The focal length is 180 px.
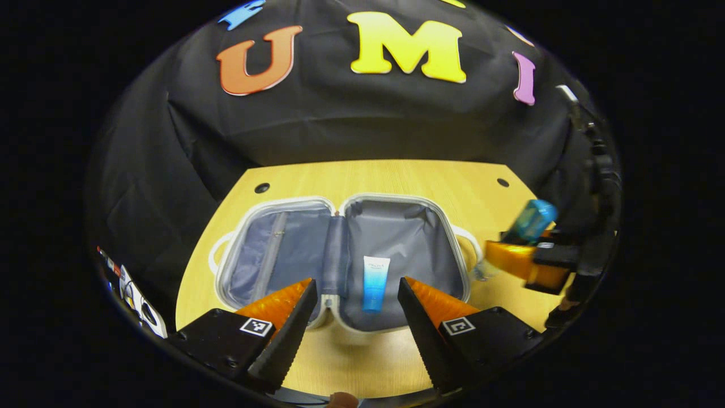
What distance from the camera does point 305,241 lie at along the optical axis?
30.4 cm

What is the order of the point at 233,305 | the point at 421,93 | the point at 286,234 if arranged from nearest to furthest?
the point at 233,305
the point at 286,234
the point at 421,93

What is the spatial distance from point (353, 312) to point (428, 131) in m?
0.56

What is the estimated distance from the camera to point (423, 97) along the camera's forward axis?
1.327 ft

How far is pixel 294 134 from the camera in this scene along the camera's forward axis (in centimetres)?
49.1

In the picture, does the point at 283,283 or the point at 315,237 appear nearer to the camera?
the point at 283,283

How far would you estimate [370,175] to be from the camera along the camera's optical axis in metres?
0.53

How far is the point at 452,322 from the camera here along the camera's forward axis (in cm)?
6.5

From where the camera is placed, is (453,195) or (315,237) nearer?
(315,237)

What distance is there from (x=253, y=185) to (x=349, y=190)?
320 mm

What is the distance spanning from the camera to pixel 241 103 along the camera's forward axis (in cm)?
38.0

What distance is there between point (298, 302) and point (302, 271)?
17.7 cm

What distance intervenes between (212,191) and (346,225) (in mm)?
701

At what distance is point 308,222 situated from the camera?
335 millimetres

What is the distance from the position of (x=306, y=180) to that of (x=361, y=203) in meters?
0.23

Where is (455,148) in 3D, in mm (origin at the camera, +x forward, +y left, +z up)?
(539, -327, 231)

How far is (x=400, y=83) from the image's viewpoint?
37.6 cm

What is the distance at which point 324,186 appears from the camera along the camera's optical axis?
497mm

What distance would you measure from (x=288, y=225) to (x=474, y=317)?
334 mm

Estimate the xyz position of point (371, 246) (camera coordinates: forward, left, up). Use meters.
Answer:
(0.341, -0.020, -0.089)

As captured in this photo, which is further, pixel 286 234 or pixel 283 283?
pixel 286 234

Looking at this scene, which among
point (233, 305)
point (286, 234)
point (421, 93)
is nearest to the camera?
point (233, 305)

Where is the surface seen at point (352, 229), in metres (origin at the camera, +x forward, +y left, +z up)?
(0.363, 0.020, -0.054)
